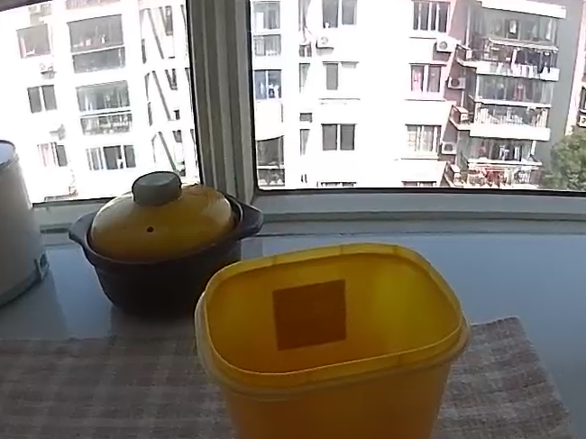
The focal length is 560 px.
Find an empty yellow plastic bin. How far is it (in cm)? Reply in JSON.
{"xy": [329, 381], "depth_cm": 26.4}
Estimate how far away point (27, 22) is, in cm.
55.4
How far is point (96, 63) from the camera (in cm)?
59.7
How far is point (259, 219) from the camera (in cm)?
54.0
